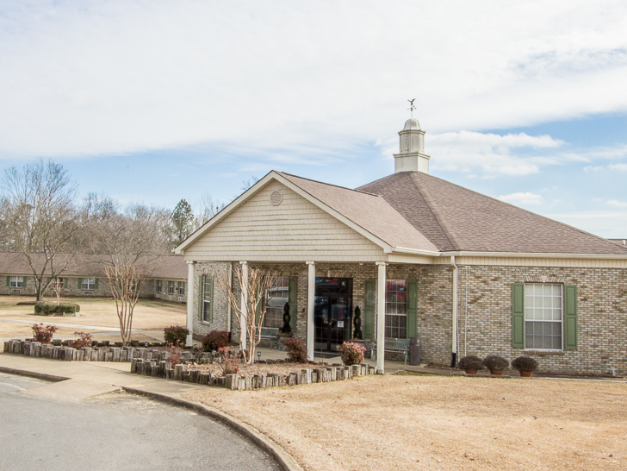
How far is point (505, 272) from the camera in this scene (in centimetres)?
1756

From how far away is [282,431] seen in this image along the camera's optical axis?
8.60 meters

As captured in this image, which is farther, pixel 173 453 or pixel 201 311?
pixel 201 311

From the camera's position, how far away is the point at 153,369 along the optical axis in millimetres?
13563

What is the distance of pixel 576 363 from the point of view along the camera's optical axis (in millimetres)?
17145

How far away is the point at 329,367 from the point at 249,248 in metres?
4.93

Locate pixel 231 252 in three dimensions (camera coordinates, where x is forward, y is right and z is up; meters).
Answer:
(18.26, -2.57, -0.52)

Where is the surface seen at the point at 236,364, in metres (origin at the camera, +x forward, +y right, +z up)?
(13.34, -1.76, -2.93)

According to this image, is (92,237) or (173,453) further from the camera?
(92,237)

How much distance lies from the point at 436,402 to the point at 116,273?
11.6 m

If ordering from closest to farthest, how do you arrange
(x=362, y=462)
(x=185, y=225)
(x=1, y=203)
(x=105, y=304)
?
(x=362, y=462) → (x=105, y=304) → (x=1, y=203) → (x=185, y=225)

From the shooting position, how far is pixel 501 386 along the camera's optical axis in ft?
45.2

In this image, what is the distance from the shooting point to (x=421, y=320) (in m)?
18.2

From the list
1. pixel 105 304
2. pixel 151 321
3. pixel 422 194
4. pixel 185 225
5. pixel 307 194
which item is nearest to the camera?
pixel 307 194

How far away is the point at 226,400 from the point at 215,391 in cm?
105

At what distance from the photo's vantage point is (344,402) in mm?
11119

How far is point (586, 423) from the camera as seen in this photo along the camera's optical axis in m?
9.92

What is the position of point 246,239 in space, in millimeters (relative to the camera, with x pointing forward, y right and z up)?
(17945, -2047, -120)

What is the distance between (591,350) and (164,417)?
1269 cm

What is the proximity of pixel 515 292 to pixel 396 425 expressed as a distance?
31.0 feet

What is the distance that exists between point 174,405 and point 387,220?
982cm

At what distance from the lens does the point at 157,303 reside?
4838 cm

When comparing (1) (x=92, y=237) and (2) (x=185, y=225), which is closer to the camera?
(1) (x=92, y=237)
